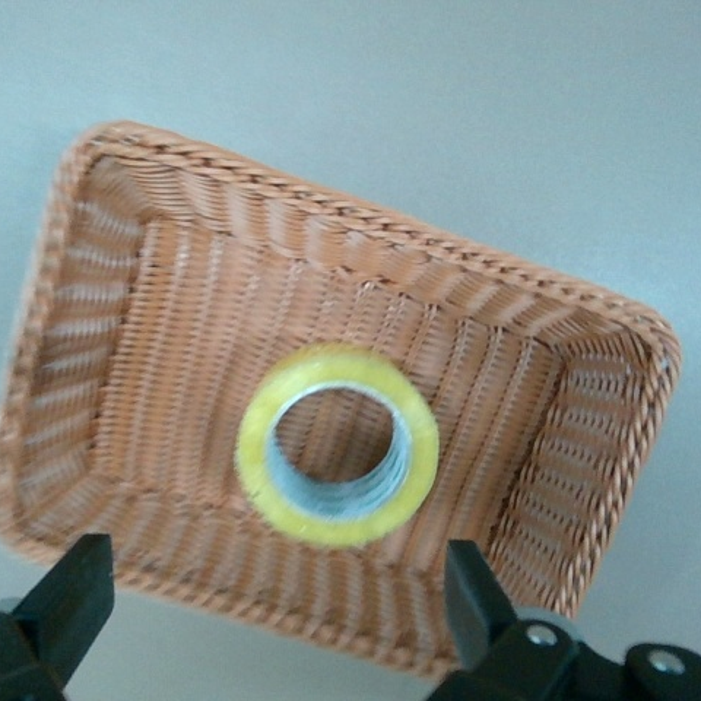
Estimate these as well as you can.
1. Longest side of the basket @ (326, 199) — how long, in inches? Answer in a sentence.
Judging from the image, the basket @ (326, 199) is about 13.5 inches long.
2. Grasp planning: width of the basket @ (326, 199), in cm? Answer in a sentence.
The basket @ (326, 199) is approximately 24.4 centimetres in width.
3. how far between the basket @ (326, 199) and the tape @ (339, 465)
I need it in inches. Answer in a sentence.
The segment joining the basket @ (326, 199) and the tape @ (339, 465) has a length of 6.9 inches.
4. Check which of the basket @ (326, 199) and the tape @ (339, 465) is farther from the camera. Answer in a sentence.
Comparing how far the basket @ (326, 199) and the tape @ (339, 465) are from the camera, the farther is the tape.
